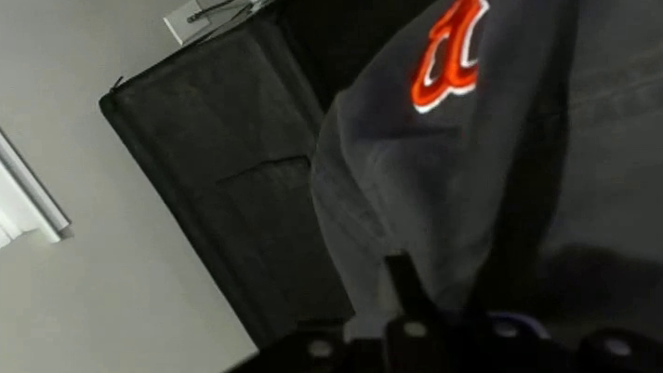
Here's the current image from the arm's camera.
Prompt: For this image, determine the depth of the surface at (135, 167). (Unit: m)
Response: Somewhere near 1.404 m.

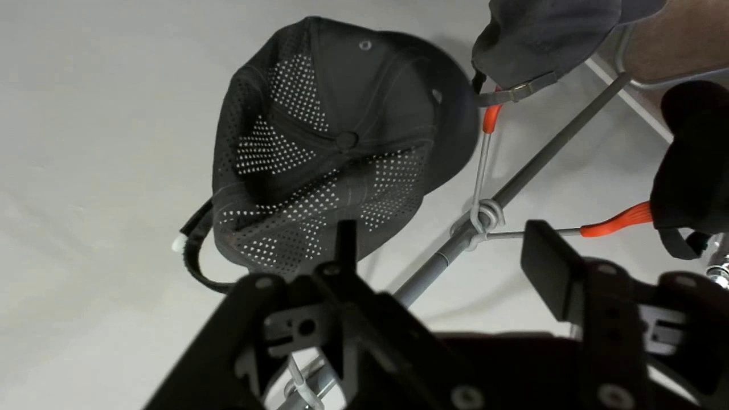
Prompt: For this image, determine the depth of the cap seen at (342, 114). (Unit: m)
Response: Somewhere near 0.264 m.

